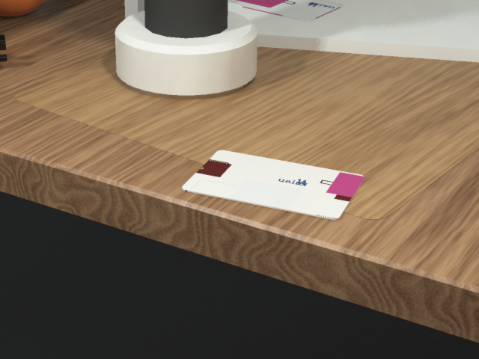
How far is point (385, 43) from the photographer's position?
0.740m

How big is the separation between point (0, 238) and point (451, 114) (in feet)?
4.040

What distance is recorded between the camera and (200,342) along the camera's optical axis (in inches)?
58.75

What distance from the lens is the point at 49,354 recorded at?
146.0 cm

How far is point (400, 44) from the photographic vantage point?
73.8 centimetres

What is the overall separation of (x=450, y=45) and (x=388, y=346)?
2.713 feet

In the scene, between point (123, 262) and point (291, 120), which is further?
point (123, 262)

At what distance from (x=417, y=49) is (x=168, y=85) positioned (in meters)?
0.192

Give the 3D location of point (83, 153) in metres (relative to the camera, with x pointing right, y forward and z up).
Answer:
(-0.088, 0.588, 0.015)

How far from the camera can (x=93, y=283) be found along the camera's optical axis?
5.344ft

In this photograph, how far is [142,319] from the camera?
1542mm

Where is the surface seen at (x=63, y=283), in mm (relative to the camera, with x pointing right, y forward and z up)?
(-274, 1627, -162)

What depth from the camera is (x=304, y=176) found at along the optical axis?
564 mm

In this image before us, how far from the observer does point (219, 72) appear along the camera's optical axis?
0.658m

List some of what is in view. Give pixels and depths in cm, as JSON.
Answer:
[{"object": "card", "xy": [275, 184], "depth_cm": 55.5}]

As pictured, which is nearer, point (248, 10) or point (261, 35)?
point (261, 35)

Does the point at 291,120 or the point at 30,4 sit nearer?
the point at 291,120

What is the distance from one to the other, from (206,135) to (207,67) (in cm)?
6.0
